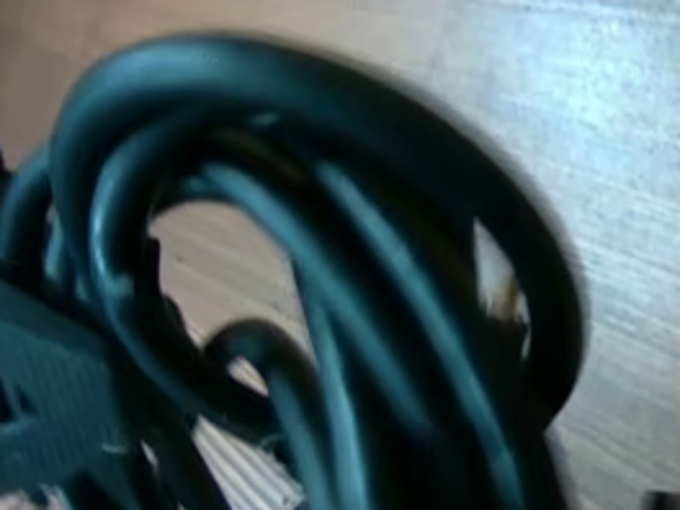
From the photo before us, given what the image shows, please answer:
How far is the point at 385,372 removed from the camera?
79 mm

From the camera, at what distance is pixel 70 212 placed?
104 millimetres

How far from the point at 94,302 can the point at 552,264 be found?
0.197 ft

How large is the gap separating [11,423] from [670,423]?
0.237 metres

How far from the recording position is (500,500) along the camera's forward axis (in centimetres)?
7.8

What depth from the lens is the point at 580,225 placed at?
0.330 meters

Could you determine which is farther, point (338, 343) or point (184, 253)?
point (184, 253)

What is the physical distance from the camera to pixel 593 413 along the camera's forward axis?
31.3 centimetres

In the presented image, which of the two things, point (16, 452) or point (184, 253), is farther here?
point (184, 253)

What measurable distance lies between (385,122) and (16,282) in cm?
6.6

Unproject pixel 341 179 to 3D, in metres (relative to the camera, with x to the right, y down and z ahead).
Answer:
(0.001, -0.007, 0.082)

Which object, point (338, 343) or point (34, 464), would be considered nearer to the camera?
point (338, 343)

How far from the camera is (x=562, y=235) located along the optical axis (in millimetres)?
335

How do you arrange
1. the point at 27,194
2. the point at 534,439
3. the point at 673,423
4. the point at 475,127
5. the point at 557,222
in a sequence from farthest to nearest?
1. the point at 475,127
2. the point at 557,222
3. the point at 673,423
4. the point at 27,194
5. the point at 534,439

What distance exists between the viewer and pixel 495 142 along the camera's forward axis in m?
0.369

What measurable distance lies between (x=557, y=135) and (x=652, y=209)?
58mm

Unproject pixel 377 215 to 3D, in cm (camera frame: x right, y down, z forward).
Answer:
(0.4, -0.4, 8.0)

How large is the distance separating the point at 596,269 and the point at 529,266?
0.251 meters

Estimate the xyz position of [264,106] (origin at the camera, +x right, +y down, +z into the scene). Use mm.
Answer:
(-7, -14, 81)

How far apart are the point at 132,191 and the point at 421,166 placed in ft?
0.110

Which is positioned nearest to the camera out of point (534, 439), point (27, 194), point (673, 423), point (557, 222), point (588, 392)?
point (534, 439)

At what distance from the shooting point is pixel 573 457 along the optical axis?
0.319 meters

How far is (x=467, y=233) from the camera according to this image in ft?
0.270
